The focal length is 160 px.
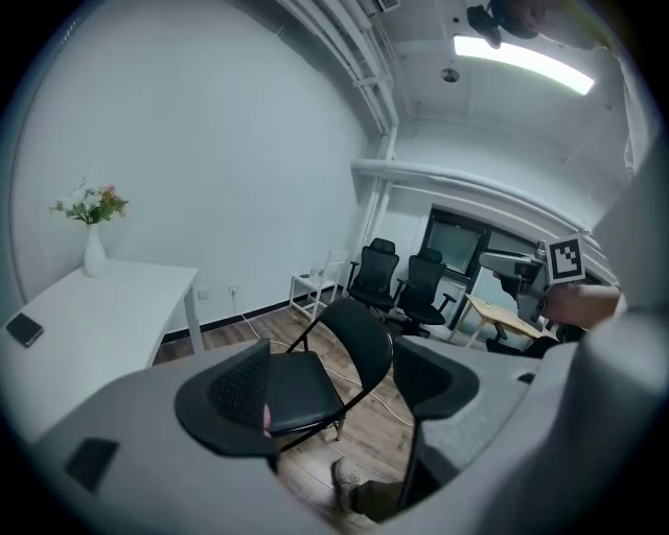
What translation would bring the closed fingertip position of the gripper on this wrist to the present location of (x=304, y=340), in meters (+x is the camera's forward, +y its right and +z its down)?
(0.707, -0.166, 0.368)

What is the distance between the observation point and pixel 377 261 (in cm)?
211.7

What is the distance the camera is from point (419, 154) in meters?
1.865

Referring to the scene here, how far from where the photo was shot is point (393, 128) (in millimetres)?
1686

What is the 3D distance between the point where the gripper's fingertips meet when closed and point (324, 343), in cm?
155.4

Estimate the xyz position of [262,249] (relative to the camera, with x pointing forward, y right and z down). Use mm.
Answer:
(1394, -656, -144)

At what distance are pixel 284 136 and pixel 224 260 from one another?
1190mm

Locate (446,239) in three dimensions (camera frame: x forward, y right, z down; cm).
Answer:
(228.4, 190.3, -41.5)

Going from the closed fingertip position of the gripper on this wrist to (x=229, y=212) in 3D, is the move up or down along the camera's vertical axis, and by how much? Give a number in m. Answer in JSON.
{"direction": "up", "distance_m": 0.445}

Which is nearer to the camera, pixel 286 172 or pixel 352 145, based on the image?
pixel 286 172

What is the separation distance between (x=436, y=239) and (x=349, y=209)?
5.109ft

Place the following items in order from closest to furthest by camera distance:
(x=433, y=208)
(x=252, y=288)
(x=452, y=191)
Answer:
1. (x=252, y=288)
2. (x=452, y=191)
3. (x=433, y=208)

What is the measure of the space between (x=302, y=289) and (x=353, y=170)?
1.911 metres

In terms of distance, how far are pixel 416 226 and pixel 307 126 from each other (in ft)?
6.291

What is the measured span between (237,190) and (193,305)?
34.04 inches

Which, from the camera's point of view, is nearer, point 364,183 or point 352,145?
point 352,145

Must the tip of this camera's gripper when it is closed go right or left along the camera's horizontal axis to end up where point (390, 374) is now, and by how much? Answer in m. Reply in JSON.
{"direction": "right", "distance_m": 0.522}

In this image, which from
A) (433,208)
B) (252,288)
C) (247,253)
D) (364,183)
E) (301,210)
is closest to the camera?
(247,253)

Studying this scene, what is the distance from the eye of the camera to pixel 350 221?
2.562 meters

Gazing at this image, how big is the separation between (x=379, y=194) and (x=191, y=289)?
8.239ft

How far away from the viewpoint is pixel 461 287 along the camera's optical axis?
2.077 m

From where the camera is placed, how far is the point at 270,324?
1.506 meters

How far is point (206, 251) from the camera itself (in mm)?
975

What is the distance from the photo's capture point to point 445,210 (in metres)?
2.084

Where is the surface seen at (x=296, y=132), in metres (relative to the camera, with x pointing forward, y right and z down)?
(1.193, -0.343, -1.239)

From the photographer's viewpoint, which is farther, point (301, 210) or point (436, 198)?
point (436, 198)

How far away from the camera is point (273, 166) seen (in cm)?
117.4
